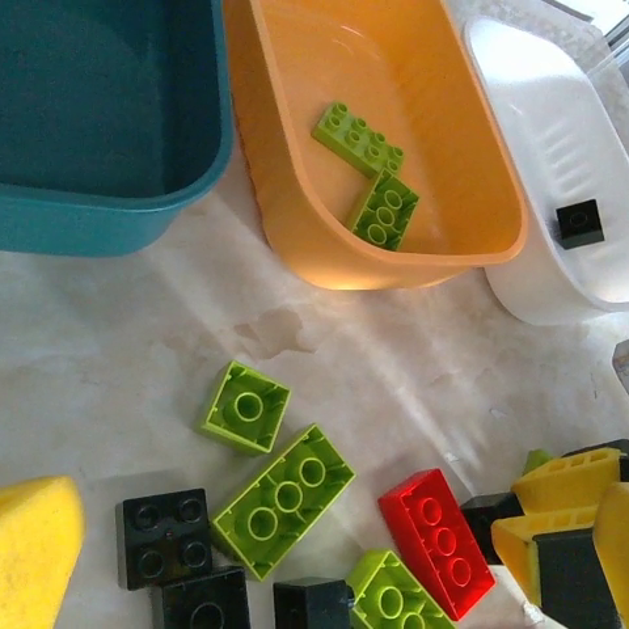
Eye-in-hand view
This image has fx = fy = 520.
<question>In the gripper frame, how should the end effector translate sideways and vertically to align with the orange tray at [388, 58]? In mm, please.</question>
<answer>right 38 mm, up 79 mm</answer>
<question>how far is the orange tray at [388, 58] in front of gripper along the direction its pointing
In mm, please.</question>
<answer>378 mm</answer>
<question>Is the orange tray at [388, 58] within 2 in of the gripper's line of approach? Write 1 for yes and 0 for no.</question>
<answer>0</answer>
